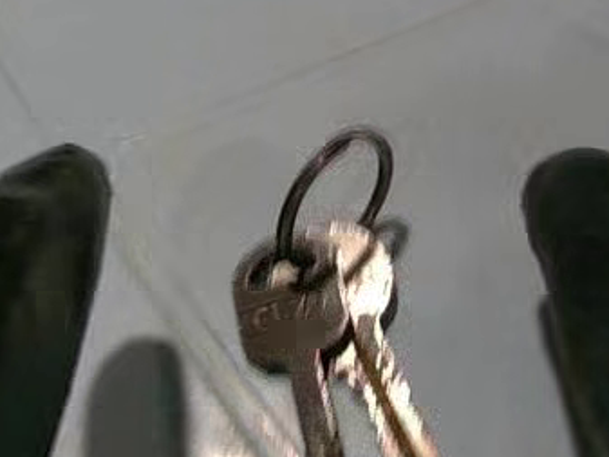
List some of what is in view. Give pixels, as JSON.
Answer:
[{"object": "ring", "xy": [288, 212]}]

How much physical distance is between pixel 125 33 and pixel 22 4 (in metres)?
0.037

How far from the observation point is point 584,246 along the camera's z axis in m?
0.089

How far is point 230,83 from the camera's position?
16.7cm

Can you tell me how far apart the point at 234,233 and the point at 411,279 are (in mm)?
34

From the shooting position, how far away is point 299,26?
0.588 feet

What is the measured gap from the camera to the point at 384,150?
0.492 ft

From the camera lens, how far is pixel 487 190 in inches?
5.58

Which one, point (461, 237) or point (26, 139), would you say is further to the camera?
point (26, 139)

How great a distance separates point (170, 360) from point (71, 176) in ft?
0.148

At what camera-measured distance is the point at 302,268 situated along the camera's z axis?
0.128m

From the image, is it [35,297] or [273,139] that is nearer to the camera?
[35,297]

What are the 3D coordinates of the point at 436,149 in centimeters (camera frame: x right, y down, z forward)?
(2.7, -1.6, 14.9)

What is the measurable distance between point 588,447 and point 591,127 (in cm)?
6.6

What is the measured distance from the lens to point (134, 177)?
151mm

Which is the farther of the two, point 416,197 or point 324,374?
point 416,197

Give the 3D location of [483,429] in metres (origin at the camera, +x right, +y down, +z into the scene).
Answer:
(0.026, 0.029, 0.115)

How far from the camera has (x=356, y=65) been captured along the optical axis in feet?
0.550
